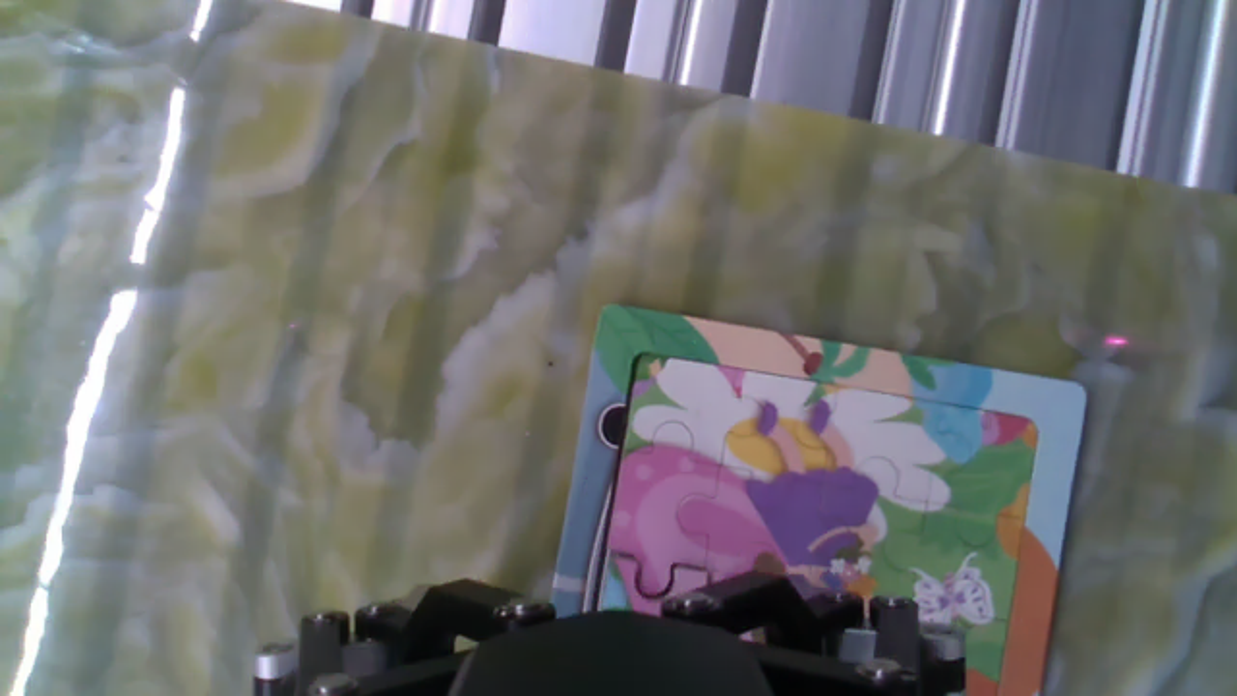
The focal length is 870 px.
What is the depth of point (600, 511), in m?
0.262
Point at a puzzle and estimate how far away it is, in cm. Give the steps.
Position in the image: (847, 466)
Endpoints: (578, 459), (1060, 542)
Size in pixels = √((1060 − 578)² + (542 − 459)²) = 489 px
Actual size ≈ 14.5 cm
Depth = focal length × actual size / size in pixels = 870 × 14.5 / 489 = 25.8 cm
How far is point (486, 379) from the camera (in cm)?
26.6
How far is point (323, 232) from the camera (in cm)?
26.7
